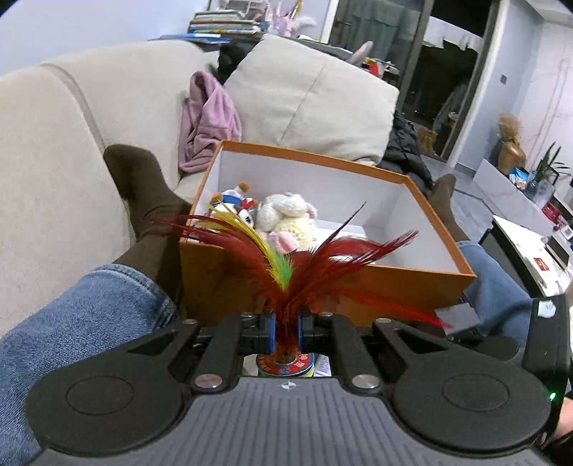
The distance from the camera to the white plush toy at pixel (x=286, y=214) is 334 mm.
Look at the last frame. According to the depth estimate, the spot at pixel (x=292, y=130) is 525 mm from the camera.
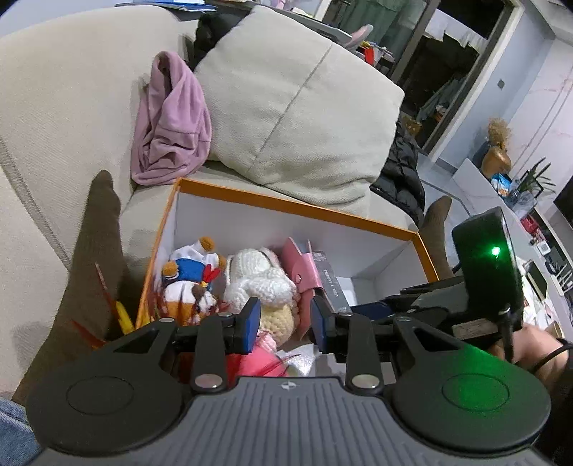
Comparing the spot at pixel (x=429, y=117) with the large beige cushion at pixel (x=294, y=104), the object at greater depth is the spot at pixel (x=429, y=117).
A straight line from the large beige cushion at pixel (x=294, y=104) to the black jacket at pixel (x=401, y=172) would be 335 mm long.
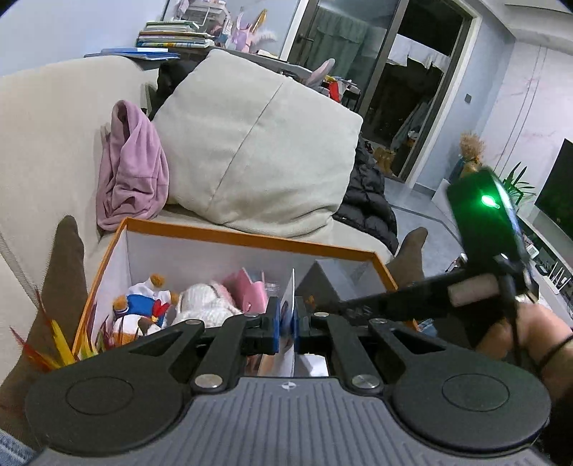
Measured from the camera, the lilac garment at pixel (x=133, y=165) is 349 mm away.
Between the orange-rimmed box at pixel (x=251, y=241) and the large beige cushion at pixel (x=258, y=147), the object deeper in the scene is the large beige cushion.
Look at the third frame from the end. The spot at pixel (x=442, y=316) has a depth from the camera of 266 mm.
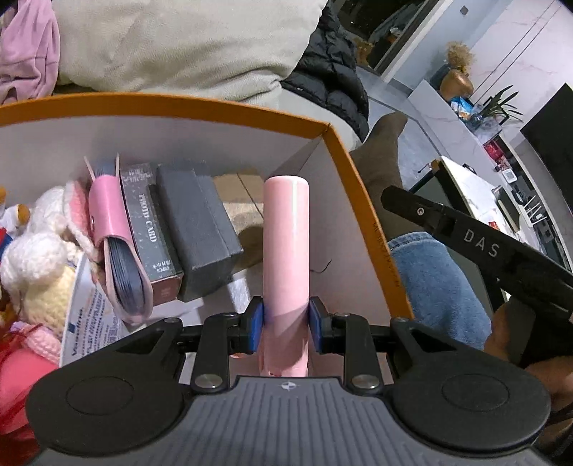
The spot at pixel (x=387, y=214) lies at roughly 331 mm from the camera.
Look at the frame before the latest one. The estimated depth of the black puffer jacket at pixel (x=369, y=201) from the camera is 644 mm.
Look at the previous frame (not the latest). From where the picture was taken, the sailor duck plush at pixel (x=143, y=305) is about 233 mm away.
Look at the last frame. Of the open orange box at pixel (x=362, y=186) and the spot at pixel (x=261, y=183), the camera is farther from the spot at pixel (x=261, y=183).
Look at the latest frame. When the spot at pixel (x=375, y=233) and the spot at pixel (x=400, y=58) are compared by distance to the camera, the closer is the spot at pixel (x=375, y=233).
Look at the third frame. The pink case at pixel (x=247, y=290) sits 269 mm from the camera.
